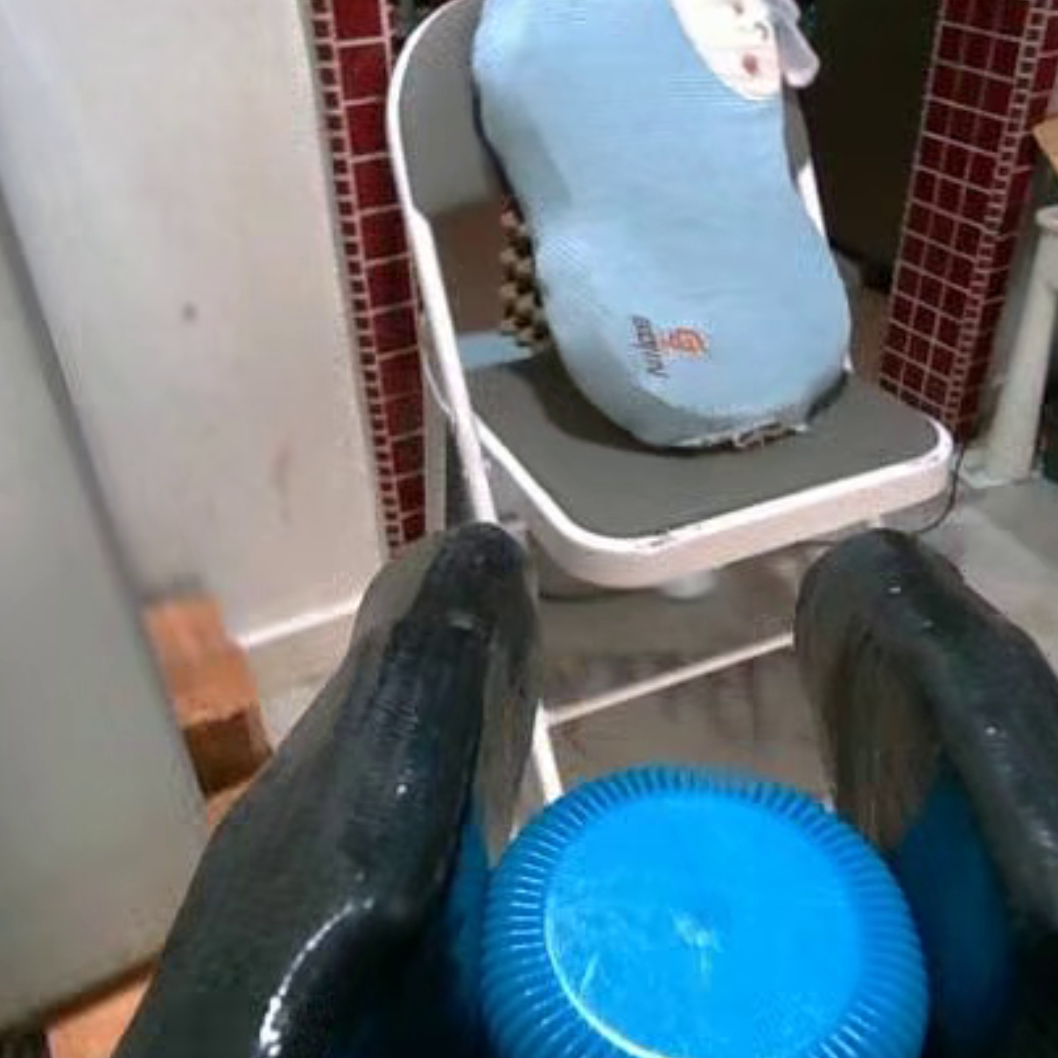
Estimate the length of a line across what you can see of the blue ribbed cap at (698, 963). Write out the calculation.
Actual size ≈ 2.7 cm
Edges: (481, 963), (922, 963)
Size in the image = 922 - 481 = 441 px
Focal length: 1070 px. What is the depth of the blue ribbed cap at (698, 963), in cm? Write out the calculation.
Distance from the camera = focal length * actual size / size in the image = 1070 * 2.7 / 441 = 6.6 cm
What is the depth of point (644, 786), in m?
0.080
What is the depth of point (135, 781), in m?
0.687
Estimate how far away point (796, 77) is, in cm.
105.0
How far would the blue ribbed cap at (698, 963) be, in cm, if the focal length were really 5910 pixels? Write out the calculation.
Distance from the camera = focal length * actual size / size in the image = 5910 * 2.7 / 441 = 36.2 cm
